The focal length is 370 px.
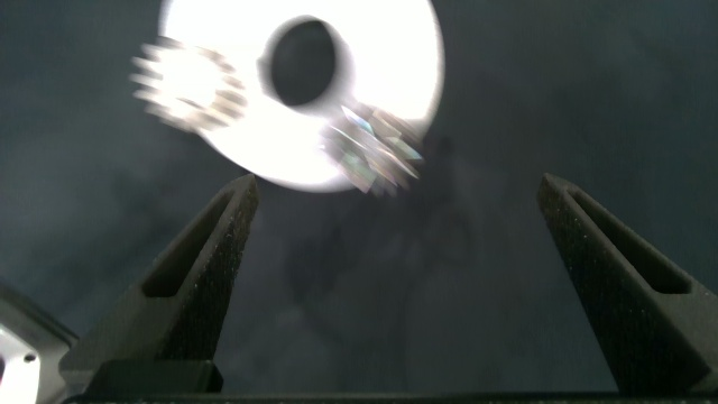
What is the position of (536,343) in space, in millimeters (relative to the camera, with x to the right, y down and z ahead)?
(137, 112, 287)

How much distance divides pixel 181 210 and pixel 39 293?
0.391 feet

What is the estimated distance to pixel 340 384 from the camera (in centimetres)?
28.9

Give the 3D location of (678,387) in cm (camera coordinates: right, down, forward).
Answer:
(5.9, 3.5, 6.8)

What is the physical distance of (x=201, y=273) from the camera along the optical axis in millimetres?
83

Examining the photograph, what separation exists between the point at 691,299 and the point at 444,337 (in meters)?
0.220

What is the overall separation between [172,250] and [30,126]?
200 millimetres

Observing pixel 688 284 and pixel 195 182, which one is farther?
pixel 195 182

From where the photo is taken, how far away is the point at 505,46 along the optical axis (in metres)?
0.209

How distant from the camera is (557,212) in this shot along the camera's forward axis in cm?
11.3

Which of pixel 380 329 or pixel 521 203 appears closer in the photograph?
pixel 521 203

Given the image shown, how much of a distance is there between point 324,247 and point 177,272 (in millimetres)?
163

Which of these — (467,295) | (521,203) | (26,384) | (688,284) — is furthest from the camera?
(26,384)

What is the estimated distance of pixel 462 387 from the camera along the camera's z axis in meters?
0.298

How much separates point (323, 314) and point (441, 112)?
0.534ft

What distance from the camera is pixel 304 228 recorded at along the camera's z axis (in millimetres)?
241

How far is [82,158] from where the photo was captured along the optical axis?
218mm

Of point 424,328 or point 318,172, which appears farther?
point 424,328

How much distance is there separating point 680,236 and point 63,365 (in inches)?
13.39

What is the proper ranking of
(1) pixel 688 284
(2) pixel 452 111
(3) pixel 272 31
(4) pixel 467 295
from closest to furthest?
(1) pixel 688 284, (3) pixel 272 31, (2) pixel 452 111, (4) pixel 467 295

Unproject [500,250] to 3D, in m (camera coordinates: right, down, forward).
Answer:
(0.096, 0.034, 0.255)

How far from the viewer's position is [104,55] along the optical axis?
200 millimetres

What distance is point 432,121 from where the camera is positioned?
8.72 inches
